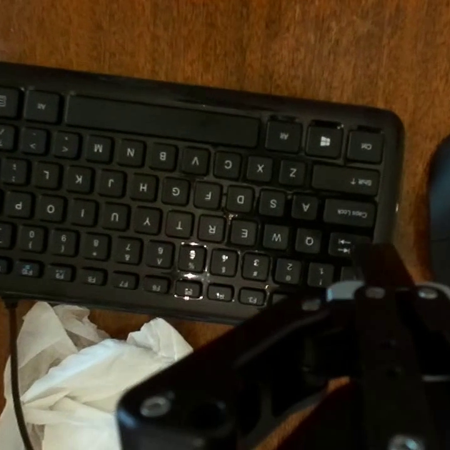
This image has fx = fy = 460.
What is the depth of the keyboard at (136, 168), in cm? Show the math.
Physical span: about 13.5 cm
Edges: (120, 309), (147, 80)
Apparent span = sqrt((147 - 120)^2 + (309 - 80)^2) = 231 px
Distance = focal length * physical span / apparent span = 460 * 13.5 / 231 = 26.9 cm
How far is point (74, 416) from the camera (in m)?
0.284
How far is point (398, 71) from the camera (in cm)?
27.4
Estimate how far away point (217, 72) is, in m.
0.276
